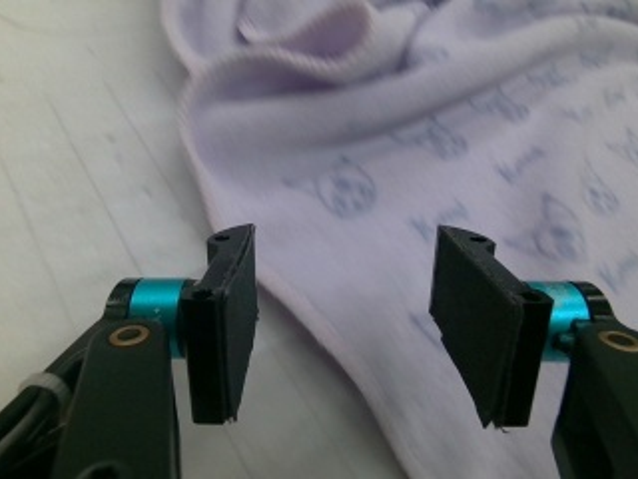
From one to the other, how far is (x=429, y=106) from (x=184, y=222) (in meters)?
0.111

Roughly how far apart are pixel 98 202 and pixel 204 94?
0.046 m

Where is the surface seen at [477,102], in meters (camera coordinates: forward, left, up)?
(0.196, -0.071, 0.061)

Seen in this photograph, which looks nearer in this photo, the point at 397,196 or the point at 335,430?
the point at 335,430

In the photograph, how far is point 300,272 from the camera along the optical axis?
11.4cm

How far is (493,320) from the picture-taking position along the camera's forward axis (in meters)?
0.076

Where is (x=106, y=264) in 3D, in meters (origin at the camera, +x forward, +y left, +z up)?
(0.114, 0.057, -0.007)

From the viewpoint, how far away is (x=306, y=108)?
0.147m

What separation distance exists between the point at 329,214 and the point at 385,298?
0.033m

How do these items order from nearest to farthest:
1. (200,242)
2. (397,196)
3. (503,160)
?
(200,242), (397,196), (503,160)

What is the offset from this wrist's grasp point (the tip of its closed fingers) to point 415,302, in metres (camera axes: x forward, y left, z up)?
(0.005, -0.021, -0.010)

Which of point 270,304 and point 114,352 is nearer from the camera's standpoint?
point 114,352

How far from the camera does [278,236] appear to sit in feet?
0.395

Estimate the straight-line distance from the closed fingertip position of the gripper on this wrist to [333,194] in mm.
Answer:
37

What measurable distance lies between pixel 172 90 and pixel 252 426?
12.2 centimetres

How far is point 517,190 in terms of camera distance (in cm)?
17.6

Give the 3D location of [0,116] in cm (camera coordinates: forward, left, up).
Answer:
(13.2, 10.0, 3.9)

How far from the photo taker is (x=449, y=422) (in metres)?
0.116

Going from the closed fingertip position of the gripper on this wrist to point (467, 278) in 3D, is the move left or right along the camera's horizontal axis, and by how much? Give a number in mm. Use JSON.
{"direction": "right", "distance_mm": 23}

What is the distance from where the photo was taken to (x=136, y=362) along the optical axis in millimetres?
59

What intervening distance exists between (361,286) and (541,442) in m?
0.055

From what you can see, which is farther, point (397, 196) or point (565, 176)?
point (565, 176)

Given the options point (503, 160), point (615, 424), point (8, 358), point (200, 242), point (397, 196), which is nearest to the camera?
point (615, 424)

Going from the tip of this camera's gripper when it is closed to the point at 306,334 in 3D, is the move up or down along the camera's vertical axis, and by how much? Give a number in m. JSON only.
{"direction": "down", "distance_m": 0.019}

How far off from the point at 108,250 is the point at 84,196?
0.067 feet

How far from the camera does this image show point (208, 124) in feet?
0.425

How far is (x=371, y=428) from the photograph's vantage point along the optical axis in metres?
0.110
